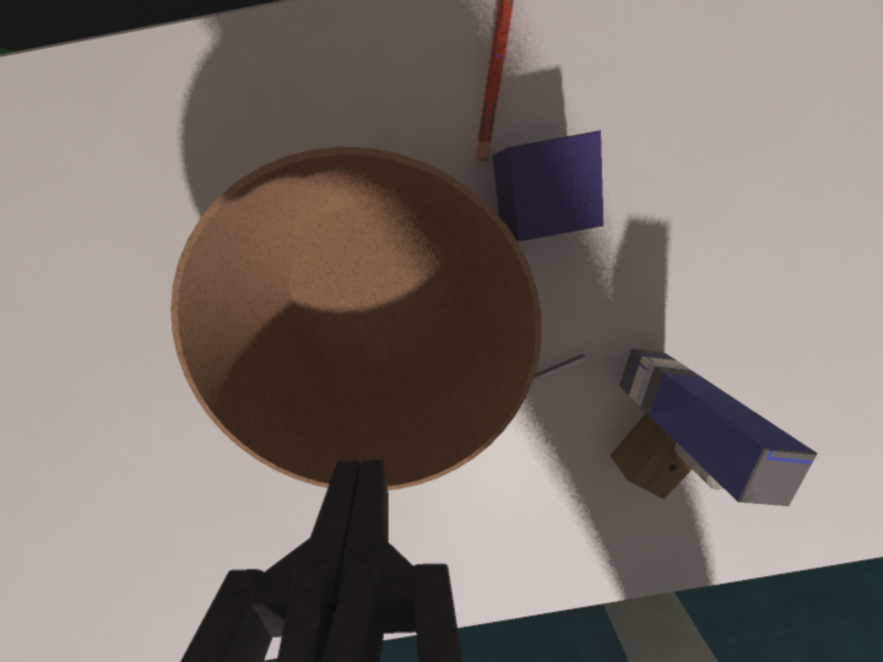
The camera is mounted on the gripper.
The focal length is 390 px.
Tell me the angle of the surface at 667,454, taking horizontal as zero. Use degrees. Approx. 0 degrees
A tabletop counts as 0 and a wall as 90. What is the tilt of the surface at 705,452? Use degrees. Approx. 90 degrees
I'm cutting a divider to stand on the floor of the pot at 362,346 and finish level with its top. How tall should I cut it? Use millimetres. Approx. 97 mm
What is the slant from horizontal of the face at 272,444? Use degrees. Approx. 89 degrees
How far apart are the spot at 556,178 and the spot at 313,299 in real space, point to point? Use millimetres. Approx. 175 mm
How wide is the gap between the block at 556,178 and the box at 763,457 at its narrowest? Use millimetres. Approx. 110 mm
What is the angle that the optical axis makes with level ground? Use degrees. Approx. 70 degrees
